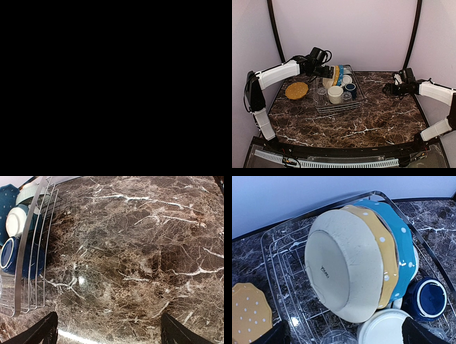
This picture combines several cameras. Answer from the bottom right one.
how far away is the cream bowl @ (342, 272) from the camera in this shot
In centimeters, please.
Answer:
Depth: 17.3 cm.
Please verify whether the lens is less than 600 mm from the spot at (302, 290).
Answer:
Yes.
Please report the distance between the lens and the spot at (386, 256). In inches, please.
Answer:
Roughly 6.1 in from the viewpoint.
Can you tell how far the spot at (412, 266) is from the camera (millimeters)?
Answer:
Roughly 165 mm.
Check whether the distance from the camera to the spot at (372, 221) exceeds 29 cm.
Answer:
No.
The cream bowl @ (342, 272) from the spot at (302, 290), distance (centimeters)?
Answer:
Estimated: 18.2 cm.
